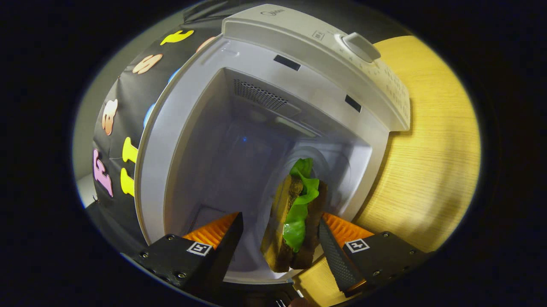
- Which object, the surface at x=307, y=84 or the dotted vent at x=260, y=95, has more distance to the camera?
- the dotted vent at x=260, y=95
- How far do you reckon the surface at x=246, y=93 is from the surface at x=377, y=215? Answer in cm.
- approximately 21.8 cm
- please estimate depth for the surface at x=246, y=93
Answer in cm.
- approximately 13.0 cm
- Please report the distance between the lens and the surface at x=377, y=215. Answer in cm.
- approximately 12.1 cm
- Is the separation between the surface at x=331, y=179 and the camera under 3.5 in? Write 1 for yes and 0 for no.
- 0
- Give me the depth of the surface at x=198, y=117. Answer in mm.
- approximately 102 mm
